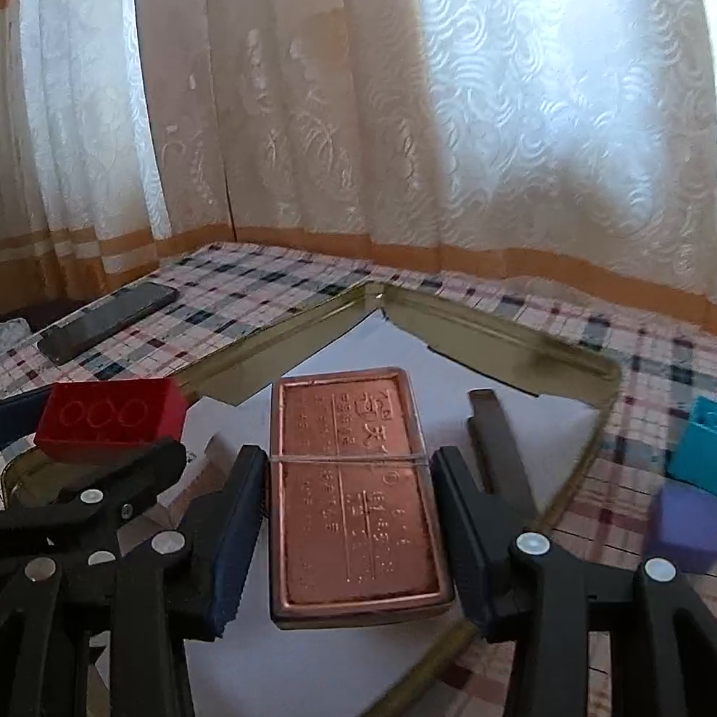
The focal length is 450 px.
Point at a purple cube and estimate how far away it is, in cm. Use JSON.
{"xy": [686, 515], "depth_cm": 15.7}
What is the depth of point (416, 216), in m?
0.447
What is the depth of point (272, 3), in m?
0.389
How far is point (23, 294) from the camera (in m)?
1.017
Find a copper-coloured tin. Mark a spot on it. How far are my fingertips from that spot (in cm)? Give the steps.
Where the fingertips would meet: pixel (350, 465), depth ~ 12.9 cm
Copper-coloured tin: pixel (355, 541), depth ~ 9.7 cm
Ahead = object depth - fingertip depth = 9.7 - 12.9 = -3.2 cm
Right of the fingertips ~ 0.1 cm
Down from the fingertips ~ 1.0 cm
Distance = sqrt(ahead**2 + right**2 + down**2) = sqrt((-3.2)**2 + 0.1**2 + 1.0**2) = 3.4 cm
